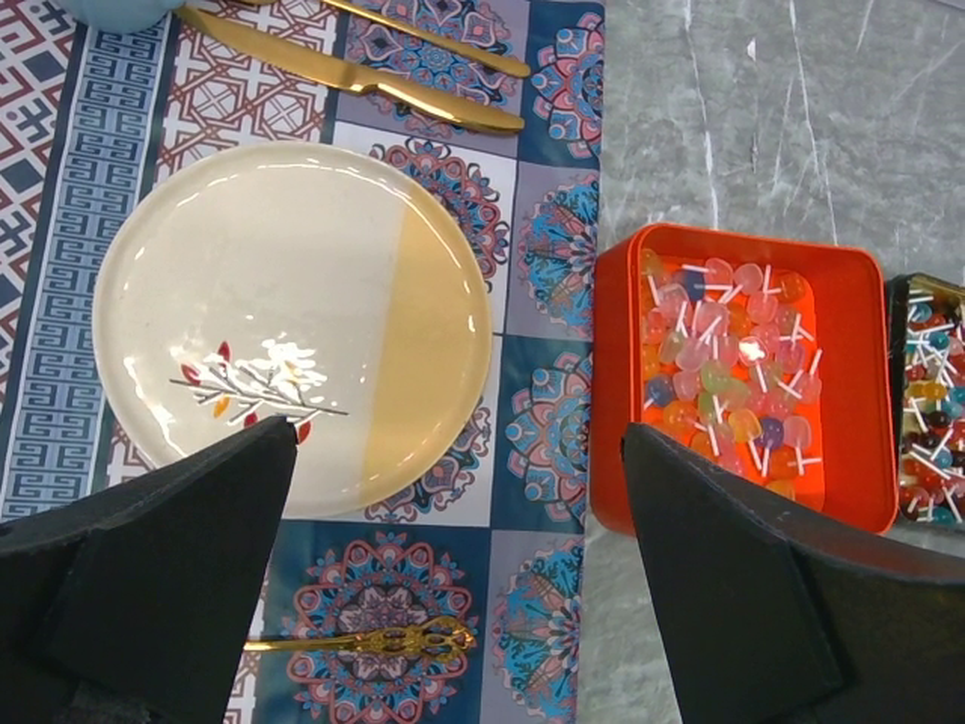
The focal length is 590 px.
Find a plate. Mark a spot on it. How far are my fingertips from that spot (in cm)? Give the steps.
Where the fingertips would meet: pixel (457, 436), depth ≈ 14.9 cm
Plate: pixel (293, 279), depth ≈ 32.7 cm
Forward = object depth - fingertip depth = 32.7 - 14.9 = 17.8 cm
Right of the fingertips ≈ -9.8 cm
Down from the fingertips ≈ -6.5 cm
Total distance = sqrt(forward^2 + right^2 + down^2) = sqrt(17.8^2 + (-9.8)^2 + (-6.5)^2) = 21.3 cm
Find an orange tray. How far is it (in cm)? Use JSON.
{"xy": [852, 489], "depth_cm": 39.3}
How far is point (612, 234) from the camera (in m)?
0.40
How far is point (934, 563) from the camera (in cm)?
6.7
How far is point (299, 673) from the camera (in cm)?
31.2
